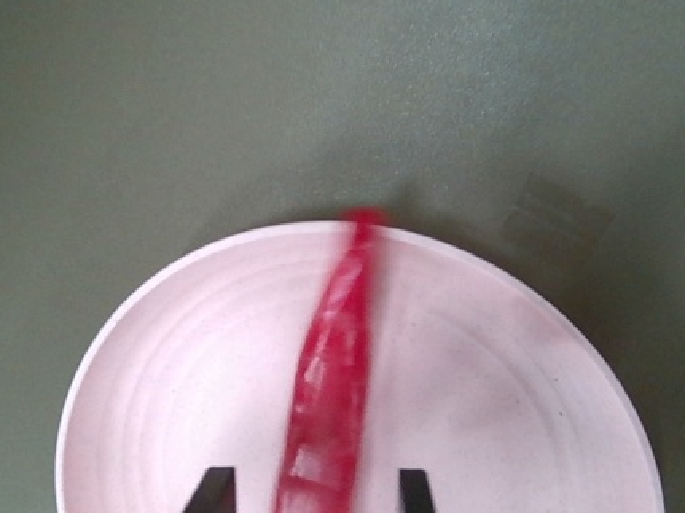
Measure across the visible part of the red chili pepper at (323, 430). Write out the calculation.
True size ≈ 2.5 cm
Edge pixels: (289, 424), (361, 437)
Size in pixels = √((361 − 289)² + (437 − 424)²) = 73 px
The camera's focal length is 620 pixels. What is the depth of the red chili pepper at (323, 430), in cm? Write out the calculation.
Distance = focal length × true size / size in pixels = 620 × 2.5 / 73 = 21.2 cm
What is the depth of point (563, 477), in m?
0.201
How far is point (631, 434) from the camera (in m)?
0.186
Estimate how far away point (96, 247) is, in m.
0.220
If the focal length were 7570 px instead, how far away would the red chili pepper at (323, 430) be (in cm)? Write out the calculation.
Distance = focal length × true size / size in pixels = 7570 × 2.5 / 73 = 259.2 cm
